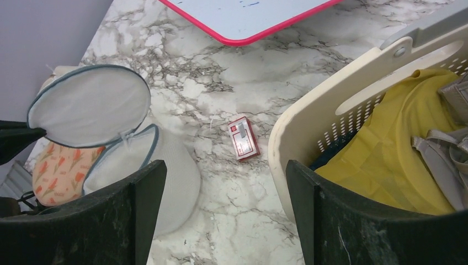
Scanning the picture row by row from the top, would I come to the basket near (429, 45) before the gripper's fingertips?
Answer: yes
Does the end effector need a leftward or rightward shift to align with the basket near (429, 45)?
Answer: right
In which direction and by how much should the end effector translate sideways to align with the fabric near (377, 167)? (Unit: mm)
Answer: right by 130 mm
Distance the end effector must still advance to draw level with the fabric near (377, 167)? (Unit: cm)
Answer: roughly 2.7 cm
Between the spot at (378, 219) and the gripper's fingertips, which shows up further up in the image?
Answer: the gripper's fingertips
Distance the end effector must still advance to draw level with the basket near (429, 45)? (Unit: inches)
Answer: roughly 3.6 in
